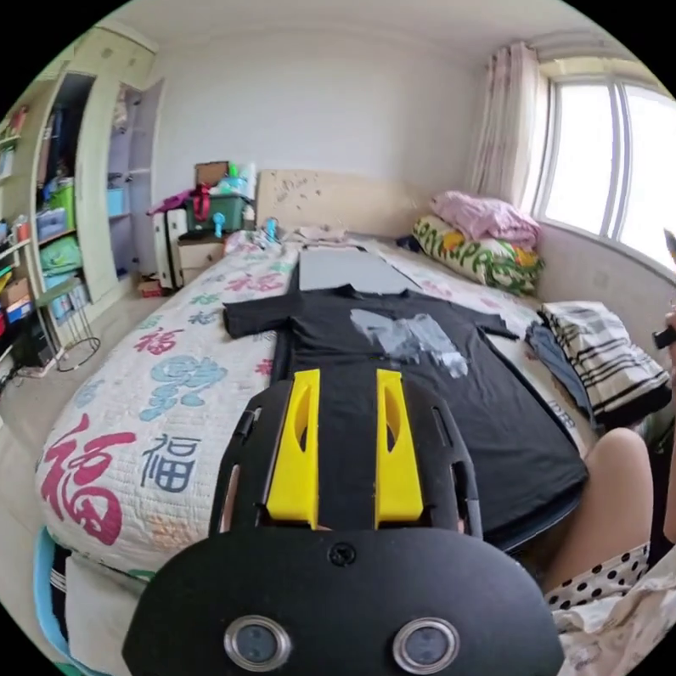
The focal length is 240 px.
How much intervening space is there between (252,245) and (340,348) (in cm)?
173.1

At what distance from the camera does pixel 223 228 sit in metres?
2.327

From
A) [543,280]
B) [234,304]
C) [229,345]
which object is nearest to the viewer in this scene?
[229,345]

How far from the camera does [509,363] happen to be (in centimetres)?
60.8

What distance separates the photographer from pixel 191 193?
7.107 ft

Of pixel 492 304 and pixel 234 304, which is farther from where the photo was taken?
pixel 492 304

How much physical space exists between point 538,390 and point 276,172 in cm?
301.6

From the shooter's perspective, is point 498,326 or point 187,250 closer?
point 498,326

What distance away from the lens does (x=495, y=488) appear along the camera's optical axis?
0.273 meters

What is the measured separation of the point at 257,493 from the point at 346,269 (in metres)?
1.307

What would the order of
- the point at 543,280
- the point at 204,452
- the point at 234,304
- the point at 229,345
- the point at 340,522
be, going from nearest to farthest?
the point at 340,522
the point at 204,452
the point at 229,345
the point at 234,304
the point at 543,280

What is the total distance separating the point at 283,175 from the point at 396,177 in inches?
51.23

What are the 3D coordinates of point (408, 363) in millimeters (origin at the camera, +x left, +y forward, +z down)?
(-169, 558, 58)

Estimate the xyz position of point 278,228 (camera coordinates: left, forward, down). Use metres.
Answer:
(0.603, 2.293, -1.121)

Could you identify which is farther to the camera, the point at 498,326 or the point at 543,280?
the point at 543,280

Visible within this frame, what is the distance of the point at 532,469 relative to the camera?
292 millimetres

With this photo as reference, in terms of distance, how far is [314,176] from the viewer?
240.8cm

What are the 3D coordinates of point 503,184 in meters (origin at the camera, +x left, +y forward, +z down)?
(-1.626, 1.807, -1.623)

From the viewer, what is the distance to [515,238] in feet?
4.995

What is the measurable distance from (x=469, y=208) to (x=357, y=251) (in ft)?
3.318

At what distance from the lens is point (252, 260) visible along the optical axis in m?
1.489

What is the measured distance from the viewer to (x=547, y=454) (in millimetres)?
312

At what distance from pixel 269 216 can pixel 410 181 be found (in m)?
1.713
